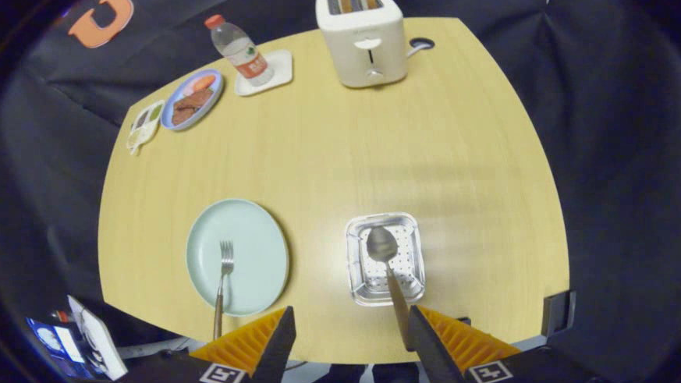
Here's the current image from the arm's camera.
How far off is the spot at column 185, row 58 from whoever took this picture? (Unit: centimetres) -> 60.8
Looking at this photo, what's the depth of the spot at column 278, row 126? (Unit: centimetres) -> 43.8
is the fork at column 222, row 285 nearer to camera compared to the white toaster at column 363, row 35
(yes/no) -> No
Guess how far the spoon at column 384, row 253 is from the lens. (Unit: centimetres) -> 29.2
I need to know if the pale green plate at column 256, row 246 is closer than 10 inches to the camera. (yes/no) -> No
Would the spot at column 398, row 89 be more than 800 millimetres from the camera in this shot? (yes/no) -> No
